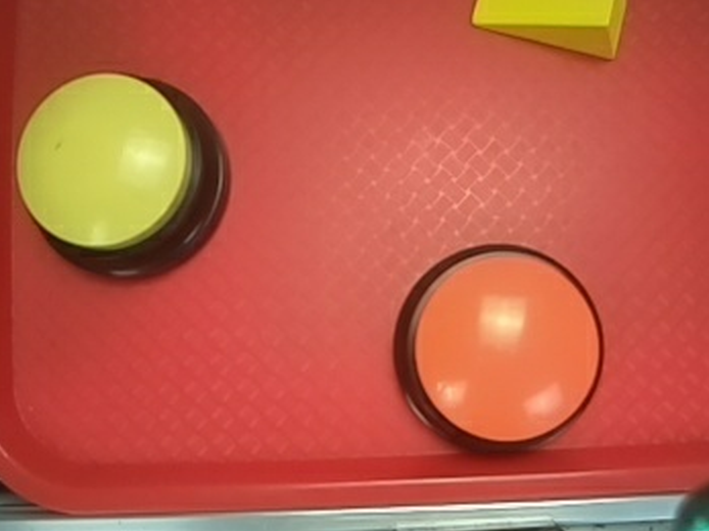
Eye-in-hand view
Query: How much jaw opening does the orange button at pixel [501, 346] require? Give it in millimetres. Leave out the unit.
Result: 79
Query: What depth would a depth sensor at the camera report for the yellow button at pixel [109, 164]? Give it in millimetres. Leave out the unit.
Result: 255
